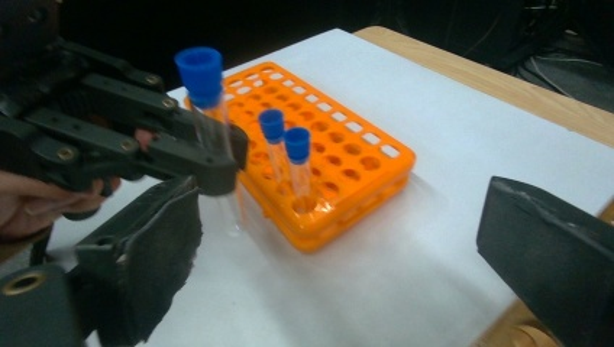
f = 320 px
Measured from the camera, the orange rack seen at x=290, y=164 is 0.198 m away.
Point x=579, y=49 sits 1.611 m from the camera.
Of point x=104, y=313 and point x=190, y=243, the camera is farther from point x=190, y=243.
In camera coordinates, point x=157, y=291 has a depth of 0.069 m.
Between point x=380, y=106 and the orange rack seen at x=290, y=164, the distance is 0.237 m.
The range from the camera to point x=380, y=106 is 0.396 m.
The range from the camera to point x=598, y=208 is 0.265 m.
